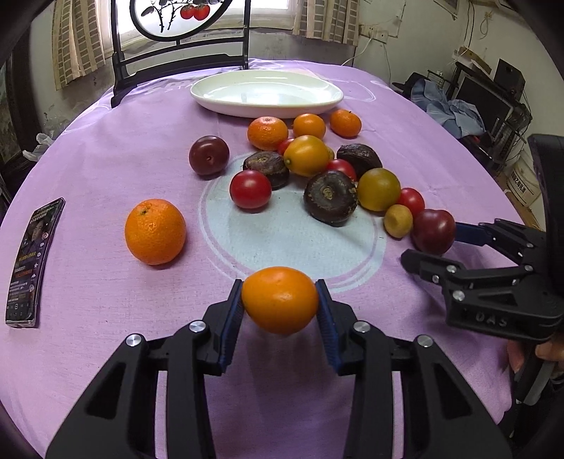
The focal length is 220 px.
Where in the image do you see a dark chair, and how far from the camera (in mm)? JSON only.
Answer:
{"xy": [176, 64], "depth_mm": 382}

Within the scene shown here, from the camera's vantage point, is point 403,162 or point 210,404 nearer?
point 210,404

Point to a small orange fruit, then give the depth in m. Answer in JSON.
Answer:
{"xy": [280, 300], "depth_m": 0.096}

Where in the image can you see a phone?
[34, 261]

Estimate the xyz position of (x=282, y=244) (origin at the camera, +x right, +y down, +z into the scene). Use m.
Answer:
(0.003, 0.009, 0.156)

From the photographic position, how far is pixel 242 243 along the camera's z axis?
0.153 m

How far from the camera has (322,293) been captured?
0.106 m

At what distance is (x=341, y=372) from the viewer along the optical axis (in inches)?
2.52

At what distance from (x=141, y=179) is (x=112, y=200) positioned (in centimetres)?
3.9

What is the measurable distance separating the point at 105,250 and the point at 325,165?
0.201 metres

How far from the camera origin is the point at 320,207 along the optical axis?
16.2cm

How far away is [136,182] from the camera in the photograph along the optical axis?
7.33 inches

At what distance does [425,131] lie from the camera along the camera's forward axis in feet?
1.069

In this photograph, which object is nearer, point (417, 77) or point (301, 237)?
point (301, 237)

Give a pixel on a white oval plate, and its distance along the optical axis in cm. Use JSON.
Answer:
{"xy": [267, 111], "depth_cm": 23.4}

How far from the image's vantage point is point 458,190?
0.221 metres

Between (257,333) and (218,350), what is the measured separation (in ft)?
0.172

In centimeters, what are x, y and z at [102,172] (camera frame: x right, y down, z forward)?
(-21.7, -7.4, 19.4)

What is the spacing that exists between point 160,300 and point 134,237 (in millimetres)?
44

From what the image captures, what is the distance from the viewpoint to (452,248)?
163 millimetres

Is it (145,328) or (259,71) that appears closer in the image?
(145,328)
